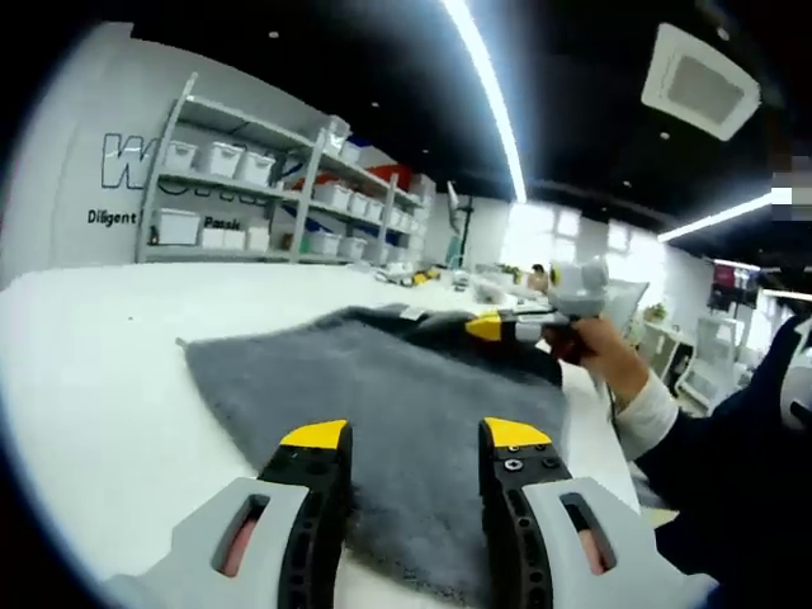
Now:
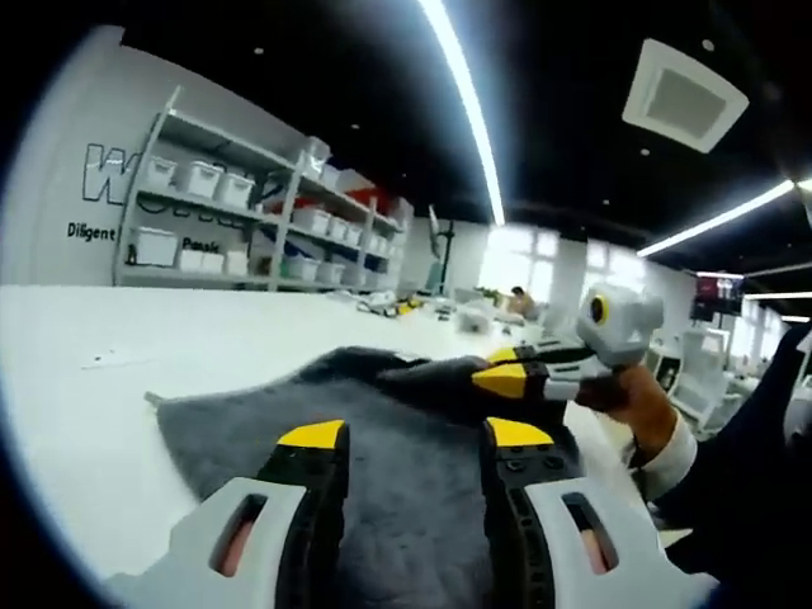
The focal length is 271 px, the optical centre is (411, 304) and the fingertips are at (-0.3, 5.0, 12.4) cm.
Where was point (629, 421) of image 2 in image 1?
[601, 371]
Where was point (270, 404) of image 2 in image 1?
[288, 346]
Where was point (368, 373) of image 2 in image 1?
[377, 324]
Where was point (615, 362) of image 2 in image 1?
[570, 312]
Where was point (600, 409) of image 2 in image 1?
[577, 361]
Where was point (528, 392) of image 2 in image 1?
[504, 335]
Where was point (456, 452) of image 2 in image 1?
[453, 394]
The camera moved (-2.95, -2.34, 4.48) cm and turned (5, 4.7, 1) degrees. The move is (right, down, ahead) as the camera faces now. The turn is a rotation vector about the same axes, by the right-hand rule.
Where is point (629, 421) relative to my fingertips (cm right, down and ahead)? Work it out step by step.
Same point in image 1: (601, 371)
Lens distortion: too large to triangulate
Depth ≈ 19.9 cm
Right of the camera ≈ 23.6 cm
Down from the camera ≈ 12.7 cm
From the fingertips = (right, down, depth) − fingertips = (23.6, 12.7, 19.9) − (-0.3, 5.0, 12.4) = (23.9, 7.7, 7.5) cm
If I closed now, would that point be between the fingertips? no
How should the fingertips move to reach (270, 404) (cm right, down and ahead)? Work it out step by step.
Same point in image 1: (288, 346)
Lens distortion: too large to triangulate
Depth ≈ 23.3 cm
Right of the camera ≈ -14.1 cm
Down from the camera ≈ 10.0 cm
From the fingertips = (right, down, depth) − fingertips = (-14.1, 10.0, 23.3) − (-0.3, 5.0, 12.4) = (-13.8, 5.0, 10.9) cm
If I closed now, would that point be between the fingertips? no
